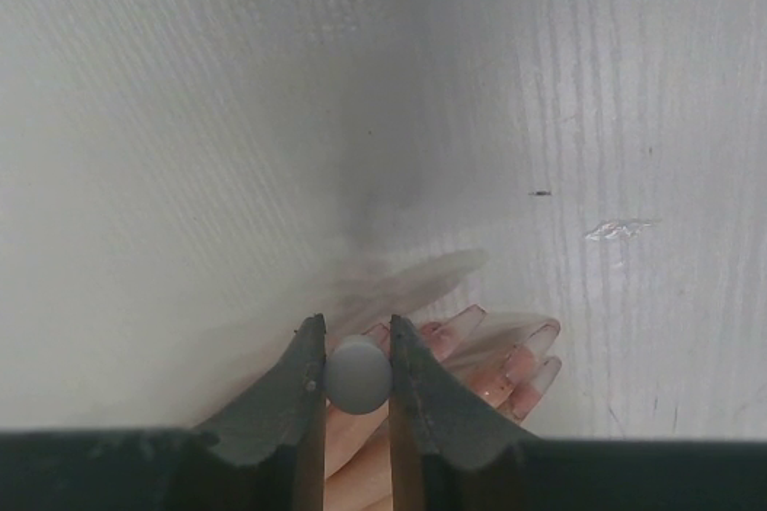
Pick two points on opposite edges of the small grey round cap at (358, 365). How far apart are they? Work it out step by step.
Actual span ≈ 1.7 cm
Opposite edges: (358, 335), (358, 414)
Span in the image = 414 − 335 = 79 px
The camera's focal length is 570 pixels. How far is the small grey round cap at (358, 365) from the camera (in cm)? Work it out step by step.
Distance = focal length × actual span / span in the image = 570 × 1.7 / 79 = 12.3 cm
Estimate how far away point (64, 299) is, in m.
0.202
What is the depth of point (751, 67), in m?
0.122
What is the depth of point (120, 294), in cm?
19.7
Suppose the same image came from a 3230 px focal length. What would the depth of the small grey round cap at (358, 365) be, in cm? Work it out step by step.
Distance = focal length × actual span / span in the image = 3230 × 1.7 / 79 = 69.5 cm
